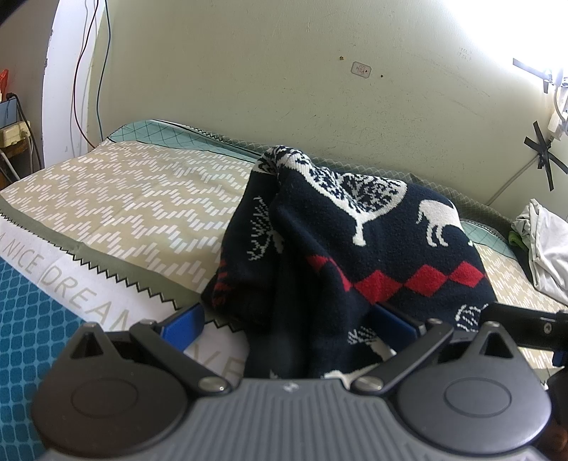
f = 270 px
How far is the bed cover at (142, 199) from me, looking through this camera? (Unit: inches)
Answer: I'd say 9.4 inches.
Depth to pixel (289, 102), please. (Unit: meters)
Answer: Depth: 0.426 meters.
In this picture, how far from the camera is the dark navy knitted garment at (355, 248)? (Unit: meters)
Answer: It's 0.141 meters away.
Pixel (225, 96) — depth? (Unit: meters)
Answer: The camera is 0.422 meters from pixel (225, 96).
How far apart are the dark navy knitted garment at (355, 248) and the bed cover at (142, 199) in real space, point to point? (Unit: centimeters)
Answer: Somewhere around 21.7 centimeters.
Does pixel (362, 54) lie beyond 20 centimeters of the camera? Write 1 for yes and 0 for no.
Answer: 1
